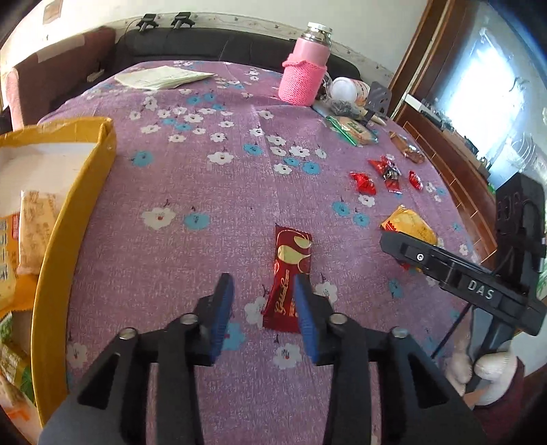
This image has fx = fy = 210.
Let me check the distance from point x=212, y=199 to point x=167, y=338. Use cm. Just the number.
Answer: 13.6
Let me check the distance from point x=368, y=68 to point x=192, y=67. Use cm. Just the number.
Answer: 159.8
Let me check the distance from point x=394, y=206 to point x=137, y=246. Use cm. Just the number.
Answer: 30.7
